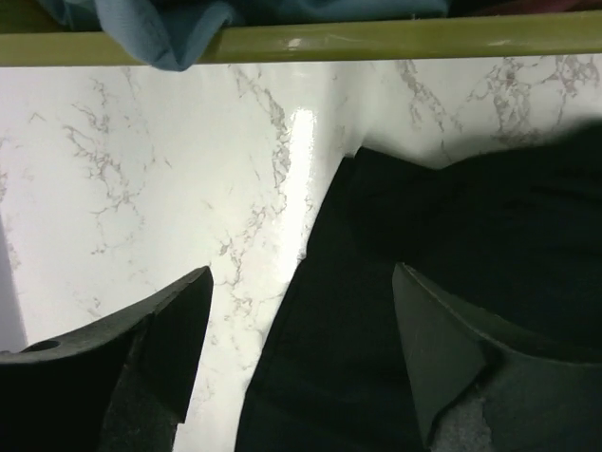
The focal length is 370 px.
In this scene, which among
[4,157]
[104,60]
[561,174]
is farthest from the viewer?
[4,157]

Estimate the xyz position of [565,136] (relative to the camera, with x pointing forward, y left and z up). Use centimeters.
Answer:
(24.1, -17.5, 5.9)

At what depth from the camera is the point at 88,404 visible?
64mm

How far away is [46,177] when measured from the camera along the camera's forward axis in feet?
1.057

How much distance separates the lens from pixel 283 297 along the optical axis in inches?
12.71

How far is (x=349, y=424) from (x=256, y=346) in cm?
12.0

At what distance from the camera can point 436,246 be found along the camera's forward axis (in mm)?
270

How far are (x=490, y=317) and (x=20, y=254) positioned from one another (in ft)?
1.369

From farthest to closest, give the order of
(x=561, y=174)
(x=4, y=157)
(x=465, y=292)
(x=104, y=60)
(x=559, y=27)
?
(x=4, y=157)
(x=465, y=292)
(x=561, y=174)
(x=104, y=60)
(x=559, y=27)

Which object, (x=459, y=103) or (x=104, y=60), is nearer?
(x=104, y=60)

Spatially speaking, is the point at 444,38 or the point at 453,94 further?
the point at 453,94

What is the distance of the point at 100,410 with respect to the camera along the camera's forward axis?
67 millimetres

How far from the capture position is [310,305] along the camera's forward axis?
0.319 metres

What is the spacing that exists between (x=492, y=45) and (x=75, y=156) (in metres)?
0.322

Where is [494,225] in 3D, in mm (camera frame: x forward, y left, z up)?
(245, -129, 0)

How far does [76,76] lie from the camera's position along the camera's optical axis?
284 mm

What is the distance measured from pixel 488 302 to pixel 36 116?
15.23 inches

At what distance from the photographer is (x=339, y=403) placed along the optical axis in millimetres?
350

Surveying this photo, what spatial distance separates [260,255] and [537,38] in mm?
254

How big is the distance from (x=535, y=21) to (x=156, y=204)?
289mm

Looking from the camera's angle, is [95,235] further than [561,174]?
Yes

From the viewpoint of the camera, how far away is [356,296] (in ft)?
1.006

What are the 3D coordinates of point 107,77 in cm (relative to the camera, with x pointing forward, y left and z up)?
(28.0, 14.6, 11.2)
